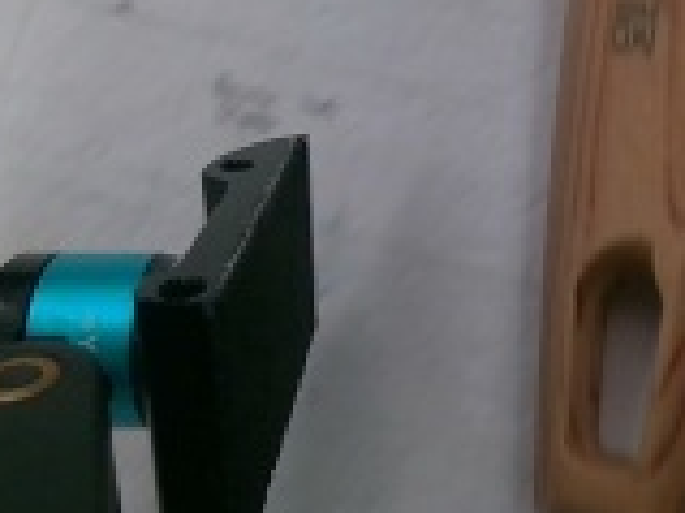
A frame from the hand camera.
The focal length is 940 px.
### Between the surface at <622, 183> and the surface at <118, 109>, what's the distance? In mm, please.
64

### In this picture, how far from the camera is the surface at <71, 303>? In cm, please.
7.7

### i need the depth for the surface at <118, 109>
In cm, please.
12.1

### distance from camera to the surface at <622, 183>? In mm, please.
94

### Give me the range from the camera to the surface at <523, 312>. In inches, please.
4.4

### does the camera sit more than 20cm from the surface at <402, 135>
nope

